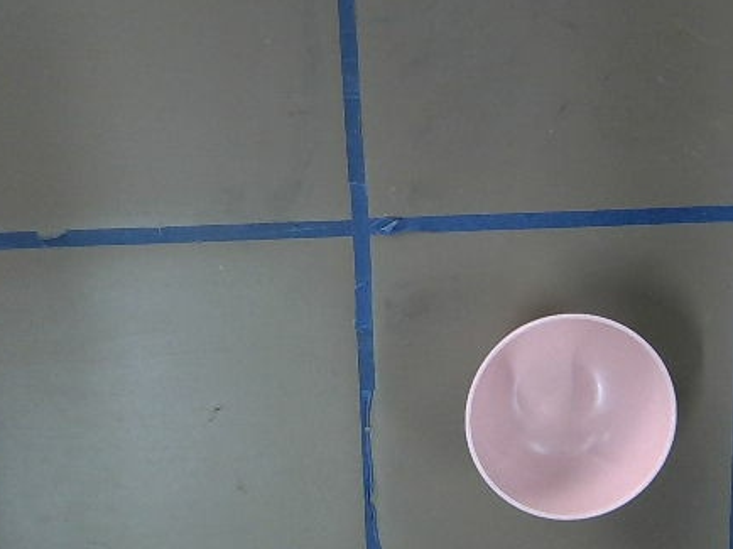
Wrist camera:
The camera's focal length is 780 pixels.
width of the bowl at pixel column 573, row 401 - 0.117 metres.
